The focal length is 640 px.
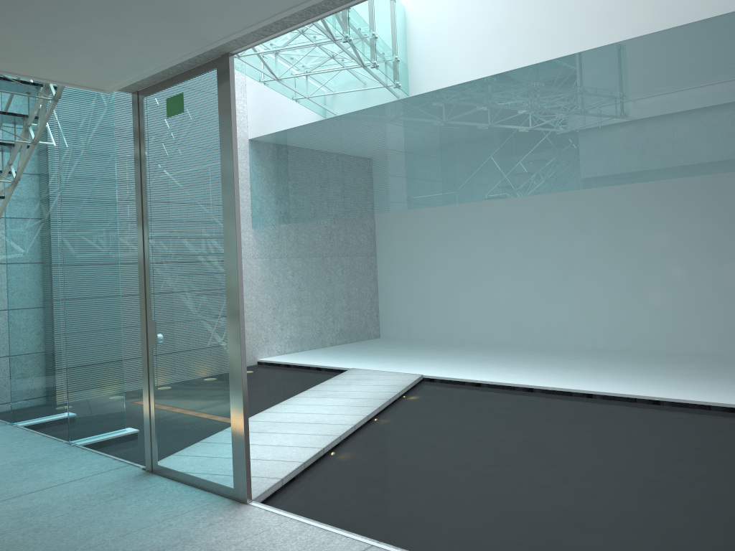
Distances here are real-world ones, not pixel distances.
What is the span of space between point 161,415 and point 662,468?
2.59 metres

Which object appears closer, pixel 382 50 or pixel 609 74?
pixel 609 74

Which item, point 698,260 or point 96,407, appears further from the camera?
point 698,260

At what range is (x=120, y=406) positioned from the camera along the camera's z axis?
3.61 m

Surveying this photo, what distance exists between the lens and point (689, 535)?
2.47m

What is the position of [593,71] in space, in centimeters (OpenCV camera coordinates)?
(174, -141, 492)

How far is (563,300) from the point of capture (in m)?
7.50

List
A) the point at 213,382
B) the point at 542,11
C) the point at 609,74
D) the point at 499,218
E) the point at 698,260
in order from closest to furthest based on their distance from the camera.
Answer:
the point at 213,382 → the point at 609,74 → the point at 542,11 → the point at 698,260 → the point at 499,218

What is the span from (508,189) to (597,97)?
39.8 inches

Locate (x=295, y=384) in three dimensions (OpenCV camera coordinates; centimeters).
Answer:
(-70, 127, 616)

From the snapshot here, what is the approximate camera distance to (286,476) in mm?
3220

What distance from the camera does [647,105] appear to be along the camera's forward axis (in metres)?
4.65

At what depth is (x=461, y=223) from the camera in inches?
331

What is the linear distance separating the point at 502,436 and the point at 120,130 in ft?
9.59

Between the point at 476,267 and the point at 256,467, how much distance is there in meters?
5.36

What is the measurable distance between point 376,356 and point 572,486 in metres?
4.40

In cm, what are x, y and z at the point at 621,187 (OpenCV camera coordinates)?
(281, -73, 704)

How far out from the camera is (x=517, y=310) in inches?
310

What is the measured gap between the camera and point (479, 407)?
4.82 m

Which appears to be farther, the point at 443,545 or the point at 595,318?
the point at 595,318

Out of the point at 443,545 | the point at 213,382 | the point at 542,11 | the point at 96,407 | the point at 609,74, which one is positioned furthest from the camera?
the point at 542,11

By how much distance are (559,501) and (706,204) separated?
4.73m

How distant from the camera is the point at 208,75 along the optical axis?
301cm
